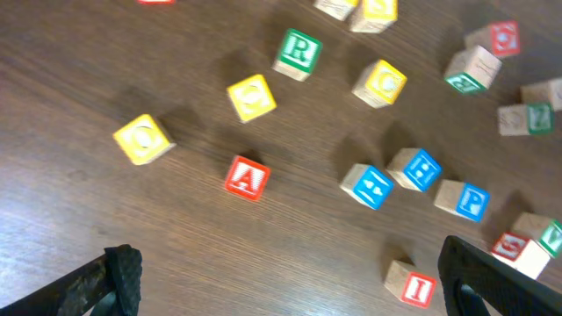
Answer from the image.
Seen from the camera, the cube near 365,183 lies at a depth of 25.6 cm.
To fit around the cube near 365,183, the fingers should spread 4.2 cm.
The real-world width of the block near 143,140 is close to 3.4 cm.
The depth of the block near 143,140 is 22.3 cm.
